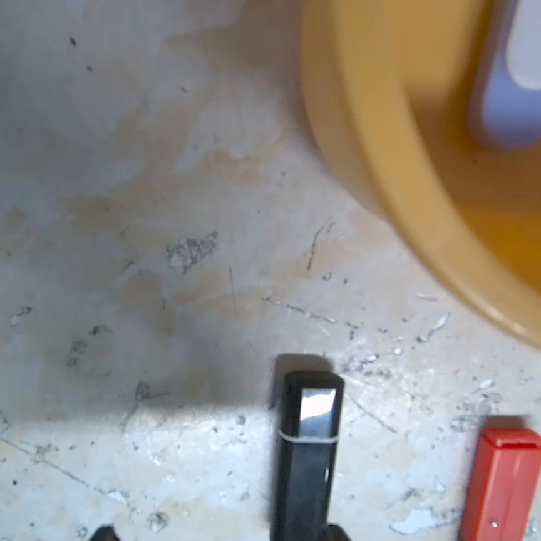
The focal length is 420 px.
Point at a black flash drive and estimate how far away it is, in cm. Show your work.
Pixel: (303, 469)
Edge pixels: (275, 459), (334, 465)
Apparent size = √((334 - 275)² + (465 - 459)²) = 59 px
Physical size ≈ 1.8 cm
Depth = focal length · physical size / apparent size = 420 · 1.8 / 59 = 12.8 cm
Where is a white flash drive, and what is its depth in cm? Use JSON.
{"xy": [535, 40], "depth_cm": 9.7}
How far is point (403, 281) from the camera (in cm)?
12.1
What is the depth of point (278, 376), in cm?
12.7
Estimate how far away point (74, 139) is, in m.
0.11
